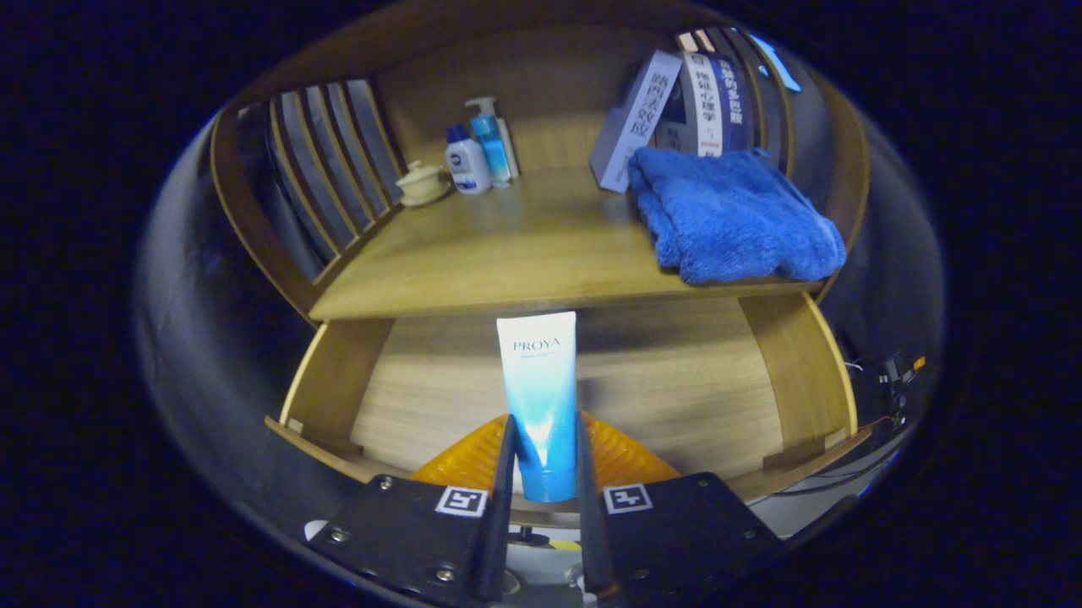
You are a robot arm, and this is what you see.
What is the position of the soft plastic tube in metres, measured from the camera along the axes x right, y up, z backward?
(-0.006, -0.012, -0.140)
